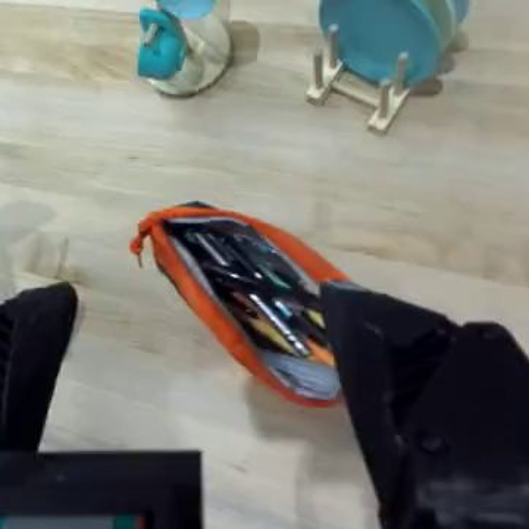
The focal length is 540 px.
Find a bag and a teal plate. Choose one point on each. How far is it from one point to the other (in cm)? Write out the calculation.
Bag: at (194, 232), depth ≈ 47.0 cm
Teal plate: at (387, 27), depth ≈ 44.9 cm
Difference across the image ≈ 23.5 cm
Depth difference = 47.0 - 44.9 = 2.1 cm
Distance = sqrt(difference across the image^2 + depth difference^2) = sqrt(23.5^2 + 2.1^2) = 23.6 cm
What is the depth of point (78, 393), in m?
0.531
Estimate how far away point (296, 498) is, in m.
0.456
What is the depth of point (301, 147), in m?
0.527
